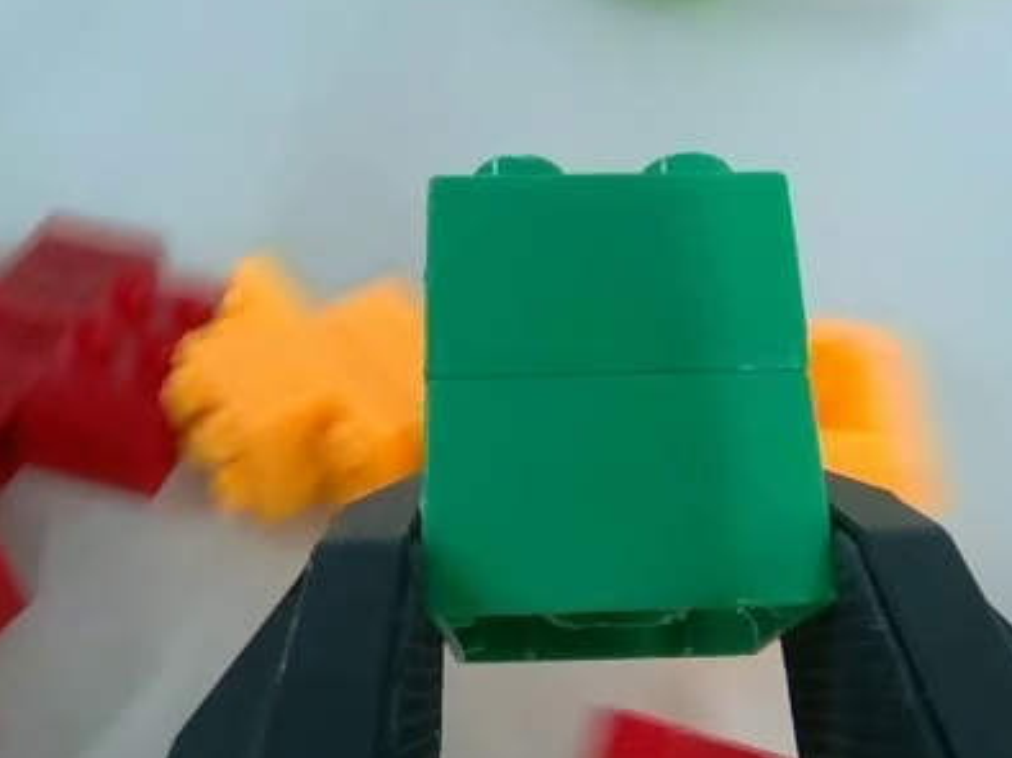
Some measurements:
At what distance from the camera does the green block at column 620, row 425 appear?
roughly 0.08 m

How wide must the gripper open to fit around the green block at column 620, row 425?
roughly 0.03 m

